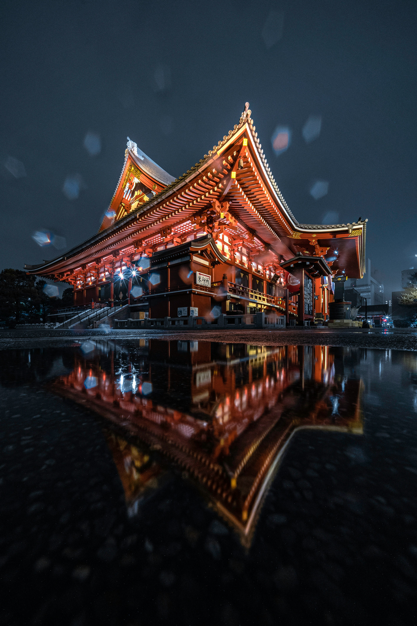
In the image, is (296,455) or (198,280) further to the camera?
(198,280)

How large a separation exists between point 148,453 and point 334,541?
38 cm

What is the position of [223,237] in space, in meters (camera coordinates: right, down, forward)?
(0.79, -4.05, 12.47)

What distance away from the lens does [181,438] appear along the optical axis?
612 mm

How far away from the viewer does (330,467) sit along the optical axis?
0.48 metres

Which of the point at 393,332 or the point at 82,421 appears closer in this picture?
the point at 82,421

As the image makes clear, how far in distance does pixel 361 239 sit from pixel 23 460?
16814mm

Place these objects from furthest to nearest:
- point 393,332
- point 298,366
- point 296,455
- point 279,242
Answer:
point 279,242 → point 393,332 → point 298,366 → point 296,455

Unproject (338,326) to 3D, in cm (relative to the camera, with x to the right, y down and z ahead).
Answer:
(649, 66, 1157)

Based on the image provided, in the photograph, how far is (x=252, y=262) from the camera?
1566cm

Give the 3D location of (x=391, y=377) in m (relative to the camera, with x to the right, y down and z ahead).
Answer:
(1.06, 0.38, 1.35)

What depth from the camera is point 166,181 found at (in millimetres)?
13789

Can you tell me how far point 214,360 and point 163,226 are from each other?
10123mm

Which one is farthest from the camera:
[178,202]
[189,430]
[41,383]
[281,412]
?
[178,202]

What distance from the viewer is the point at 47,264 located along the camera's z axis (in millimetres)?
17281

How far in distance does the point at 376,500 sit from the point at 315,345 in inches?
135

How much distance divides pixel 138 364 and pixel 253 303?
487 inches

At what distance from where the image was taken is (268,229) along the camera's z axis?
11.5m

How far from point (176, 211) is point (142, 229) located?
258cm

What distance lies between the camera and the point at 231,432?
646 millimetres

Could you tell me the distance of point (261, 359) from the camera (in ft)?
6.75

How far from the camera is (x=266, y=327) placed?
8.55 m
